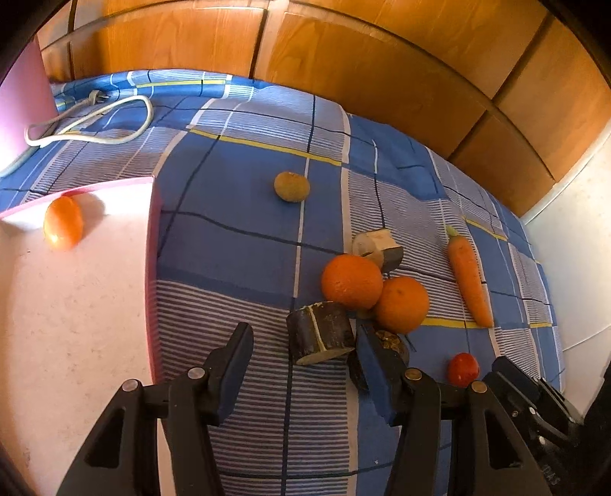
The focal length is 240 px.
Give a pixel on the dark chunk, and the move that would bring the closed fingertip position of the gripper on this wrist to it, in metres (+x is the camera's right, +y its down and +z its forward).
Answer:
(321,338), offset (0.009, 0.001, -0.018)

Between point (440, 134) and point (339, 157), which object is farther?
point (440, 134)

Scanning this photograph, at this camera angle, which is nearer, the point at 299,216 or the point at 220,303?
the point at 220,303

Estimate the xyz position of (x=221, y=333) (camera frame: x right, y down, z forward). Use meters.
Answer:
(-0.047, 0.039, 0.124)

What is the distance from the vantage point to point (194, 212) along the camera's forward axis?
156 millimetres

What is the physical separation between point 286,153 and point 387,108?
22.7cm

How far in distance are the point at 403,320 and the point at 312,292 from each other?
2.51 inches

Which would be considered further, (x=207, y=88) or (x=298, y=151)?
(x=207, y=88)

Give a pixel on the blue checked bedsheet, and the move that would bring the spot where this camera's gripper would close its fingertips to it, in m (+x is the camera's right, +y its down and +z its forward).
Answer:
(237, 243), offset (-0.045, -0.049, 0.027)

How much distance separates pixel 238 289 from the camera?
142 mm

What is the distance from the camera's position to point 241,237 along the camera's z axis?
0.16 m

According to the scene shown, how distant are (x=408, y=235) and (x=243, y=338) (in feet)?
0.61

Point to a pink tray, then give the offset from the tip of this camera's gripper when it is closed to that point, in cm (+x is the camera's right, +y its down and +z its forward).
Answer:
(152, 267), offset (-8.6, -3.4, -1.6)

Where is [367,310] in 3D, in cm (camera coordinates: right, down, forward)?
(4.2, 3.0, 14.9)

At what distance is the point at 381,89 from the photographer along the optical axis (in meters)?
0.28

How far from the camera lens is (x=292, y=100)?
0.26 meters

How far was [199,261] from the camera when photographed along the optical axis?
141mm

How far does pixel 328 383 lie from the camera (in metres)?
0.13

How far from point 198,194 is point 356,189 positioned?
0.15m

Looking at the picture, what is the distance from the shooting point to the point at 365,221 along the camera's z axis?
0.21 metres
